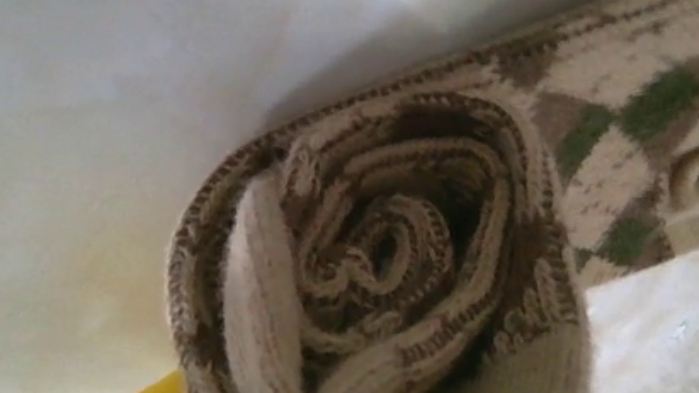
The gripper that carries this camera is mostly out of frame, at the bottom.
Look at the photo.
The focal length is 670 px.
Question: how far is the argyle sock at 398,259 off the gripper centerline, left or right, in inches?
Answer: In the left-right direction, the argyle sock at 398,259 is displaced from the claw by 0.4in right.

